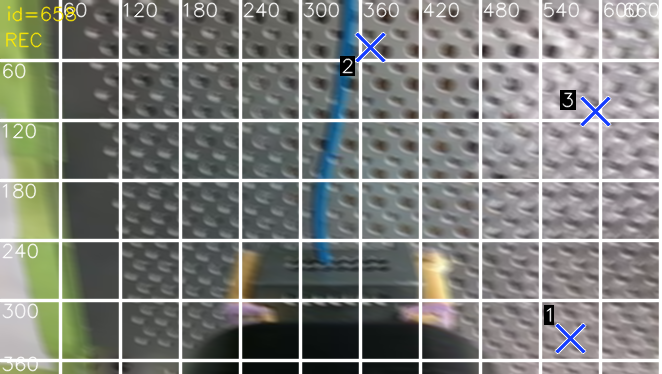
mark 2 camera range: 295 mm
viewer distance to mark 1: 350 mm
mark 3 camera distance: 294 mm
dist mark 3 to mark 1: 168 mm
